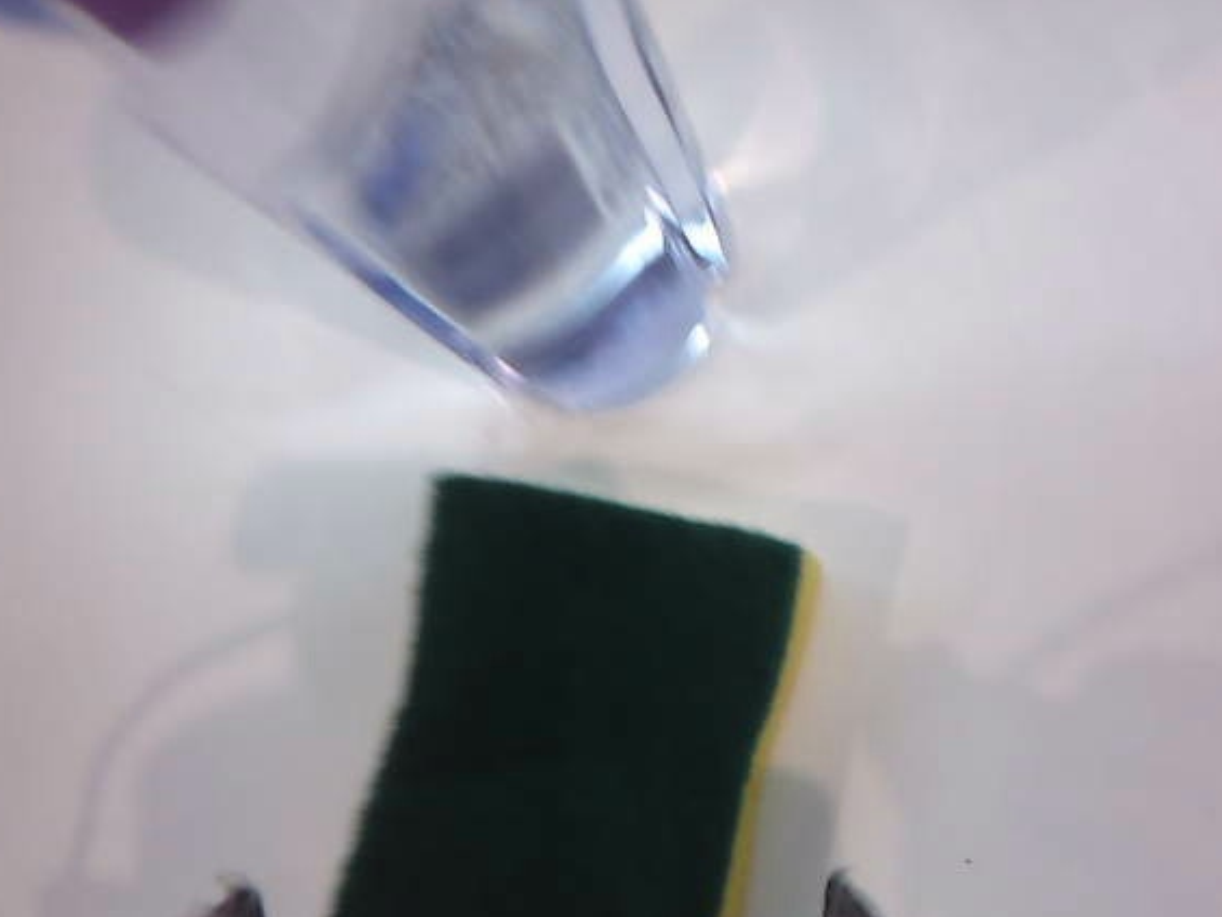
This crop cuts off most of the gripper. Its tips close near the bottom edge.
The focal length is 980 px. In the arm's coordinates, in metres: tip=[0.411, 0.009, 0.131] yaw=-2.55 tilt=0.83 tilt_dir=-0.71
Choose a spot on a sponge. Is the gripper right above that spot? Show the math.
Sponge: at (548, 864)
Where the gripper would land: (713, 833)
Offset right in the image ~ -0.030 m
Offset up in the image ~ -0.007 m
Image right, in the arm's axes = (cos(yaw), sin(yaw)) = (cos(-2.55), sin(-2.55)) = (-0.830, -0.558)
Image up, in the arm's axes = (-sin(yaw), cos(yaw)) = (0.558, -0.830)
Move = offset right * image right + offset up * image up = -0.030 * (-0.830, -0.558) + (-0.007) * (0.558, -0.830) = (0.021, 0.023) m
Target = tip + move = (0.411, 0.009) + (0.021, 0.023) = (0.432, 0.032) m
Length of the move = sqrt(0.021**2 + 0.023**2) = 0.031 m
Lined up (within 0.02 m)? 0.031 >= 0.02, so no
